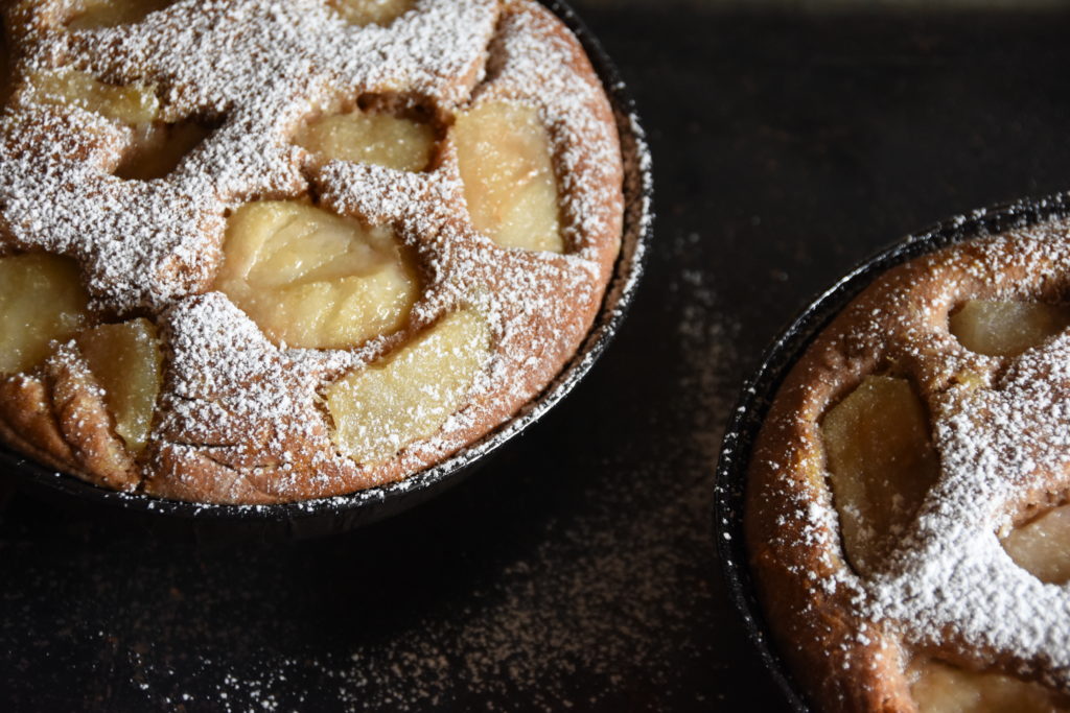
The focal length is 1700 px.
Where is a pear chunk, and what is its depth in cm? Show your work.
Position in the image: (315, 276)
Opposite edges: (225, 248), (413, 304)
Size in the image = √((413 - 225)² + (304 - 248)²) = 196 px
True size ≈ 3.6 cm
Distance = focal length · true size / size in the image = 1700 · 3.6 / 196 = 31.2 cm
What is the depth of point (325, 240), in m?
0.32
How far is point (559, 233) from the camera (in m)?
0.33
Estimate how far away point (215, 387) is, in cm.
30.4
